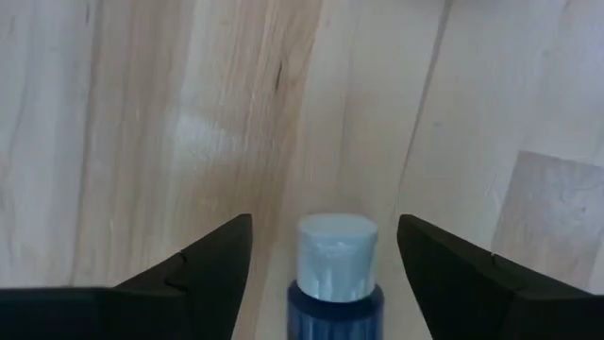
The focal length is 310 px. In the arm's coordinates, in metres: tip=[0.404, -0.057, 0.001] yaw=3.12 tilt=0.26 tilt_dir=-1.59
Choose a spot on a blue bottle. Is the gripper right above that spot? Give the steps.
Blue bottle: at (333, 273)
Spot straight below the gripper: (332, 226)
Error right in the picture: about -0.001 m
Error up in the picture: about -0.009 m
Picture right, in the arm's axes = (cos(yaw), sin(yaw)) = (cos(3.12), sin(3.12)) = (-1.000, 0.022)
Picture up, in the arm's axes = (-sin(yaw), cos(yaw)) = (-0.022, -1.000)
Move = error right * picture right + error up * picture up = -0.001 * (-1.000, 0.022) + (-0.009) * (-0.022, -1.000) = (0.001, 0.009) m
New position = tip + move = (0.404, -0.057) + (0.001, 0.009) = (0.405, -0.048) m
Length of the move = sqrt(0.001^2 + 0.009^2) = 0.009 m
Lined up (within 0.02 m)? 0.009 < 0.02, so yes
